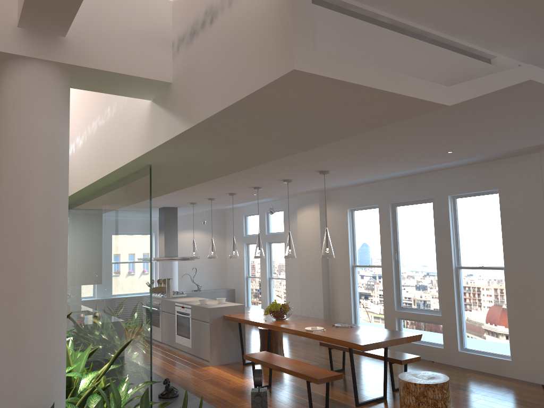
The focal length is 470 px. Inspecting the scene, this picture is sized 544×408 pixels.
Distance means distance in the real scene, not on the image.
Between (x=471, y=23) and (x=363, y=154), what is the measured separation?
2.24 metres

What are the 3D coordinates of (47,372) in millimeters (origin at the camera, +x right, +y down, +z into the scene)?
(-1026, 769, 2153)

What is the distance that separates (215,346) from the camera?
6864 mm

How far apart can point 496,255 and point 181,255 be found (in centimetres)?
728

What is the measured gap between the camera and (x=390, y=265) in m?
7.45

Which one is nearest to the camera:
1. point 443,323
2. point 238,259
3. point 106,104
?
point 106,104

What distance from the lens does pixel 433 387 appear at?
4244 mm

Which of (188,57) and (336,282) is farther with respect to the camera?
(336,282)

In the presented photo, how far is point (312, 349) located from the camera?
7.74m

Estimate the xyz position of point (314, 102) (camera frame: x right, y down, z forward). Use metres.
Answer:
(0.18, -0.44, 2.04)

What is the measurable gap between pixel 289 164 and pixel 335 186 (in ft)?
10.9

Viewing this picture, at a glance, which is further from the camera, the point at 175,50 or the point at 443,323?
the point at 443,323

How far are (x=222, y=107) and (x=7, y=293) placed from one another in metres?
1.28

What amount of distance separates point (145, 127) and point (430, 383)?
10.9 feet

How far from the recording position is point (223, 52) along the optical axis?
2.10 meters

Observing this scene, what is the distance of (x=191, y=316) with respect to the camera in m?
7.38

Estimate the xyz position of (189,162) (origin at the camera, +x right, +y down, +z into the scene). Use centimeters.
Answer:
(-58, -29, 329)

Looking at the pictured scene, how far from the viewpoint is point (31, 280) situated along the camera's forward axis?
7.04 ft

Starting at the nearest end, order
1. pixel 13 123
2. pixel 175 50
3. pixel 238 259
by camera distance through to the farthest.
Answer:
pixel 13 123 < pixel 175 50 < pixel 238 259

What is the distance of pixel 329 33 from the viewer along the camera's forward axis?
195 cm

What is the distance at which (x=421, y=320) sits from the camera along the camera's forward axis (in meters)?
6.91

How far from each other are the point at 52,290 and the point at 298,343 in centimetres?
655

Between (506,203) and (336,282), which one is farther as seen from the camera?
(336,282)
